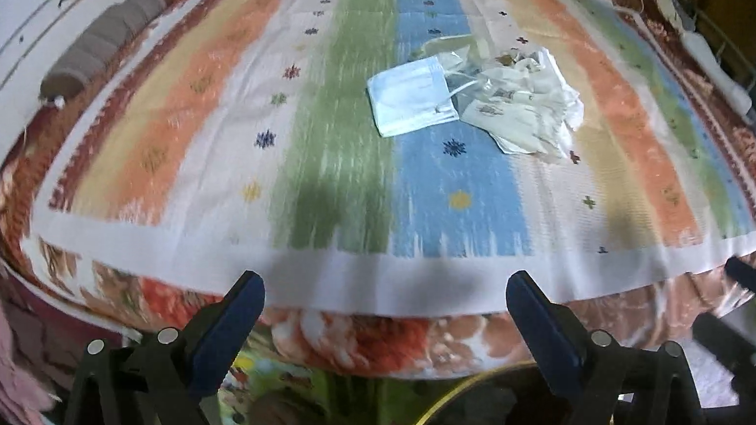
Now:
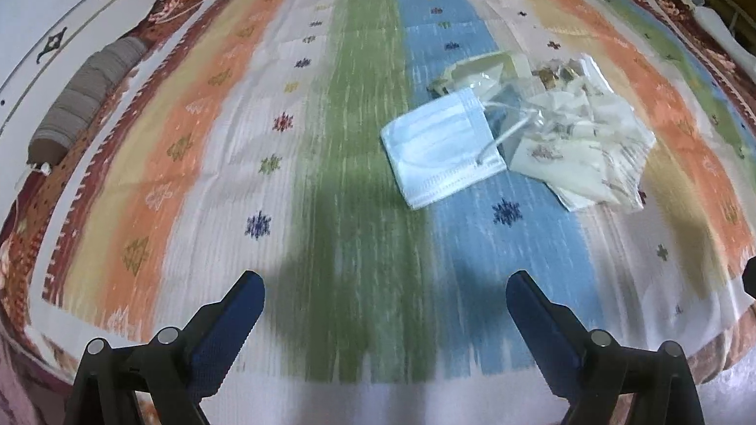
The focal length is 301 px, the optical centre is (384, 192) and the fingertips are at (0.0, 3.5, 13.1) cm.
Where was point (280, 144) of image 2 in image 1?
[288, 86]
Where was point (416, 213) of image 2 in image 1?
[385, 140]
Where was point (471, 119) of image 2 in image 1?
[433, 78]
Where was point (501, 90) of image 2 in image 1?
[466, 66]
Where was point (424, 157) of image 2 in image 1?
[396, 101]
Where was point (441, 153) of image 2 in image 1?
[408, 100]
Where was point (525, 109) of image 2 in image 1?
[478, 78]
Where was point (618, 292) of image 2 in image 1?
[542, 219]
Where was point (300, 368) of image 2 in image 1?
[285, 238]
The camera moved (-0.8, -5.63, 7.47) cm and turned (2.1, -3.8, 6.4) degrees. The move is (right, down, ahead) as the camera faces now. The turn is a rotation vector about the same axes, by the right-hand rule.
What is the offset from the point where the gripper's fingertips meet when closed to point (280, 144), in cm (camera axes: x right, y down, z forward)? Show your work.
Same point in image 1: (288, 86)
Lens distortion: too large to triangulate
Estimated depth ≈ 26.6 cm
Right of the camera ≈ -9.7 cm
Down from the camera ≈ -4.5 cm
Offset = (right, down, depth) - fingertips = (-9.7, -4.5, 26.6) - (0.0, 3.5, 13.1) = (-9.7, -8.0, 13.5) cm
Between the fingers? no
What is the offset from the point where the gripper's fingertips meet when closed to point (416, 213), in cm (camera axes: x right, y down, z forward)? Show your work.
Same point in image 1: (385, 140)
Lens distortion: small
Corrected for the turn = (385, 140) rotated by (-2.1, 3.8, -6.4) degrees = (400, 150)
Shift in y = 150 - 213 = -63 px
Pixels from centre = 150 - 192 = -42 px
Depth = (focal length × move down - pixels from centre × move ahead) / shift = (301 × (-5.63) - (-42) × 7.47) / (-63) = (-1694.63 - (-313.74)) / (-63) = -1380.89 / (-63) = 21.9 cm
Right of the camera = (x - centre x) × depth / focal length = (416 - 384) × 21.9 / 301 = 2.3 cm
Down from the camera = (y - centre y) × depth / focal length = (213 - 192) × 21.9 / 301 = 1.5 cm
Offset = (right, down, depth) - fingertips = (2.3, 1.5, 21.9) - (0.0, 3.5, 13.1) = (2.3, -2.0, 8.8) cm
Between the fingers? no
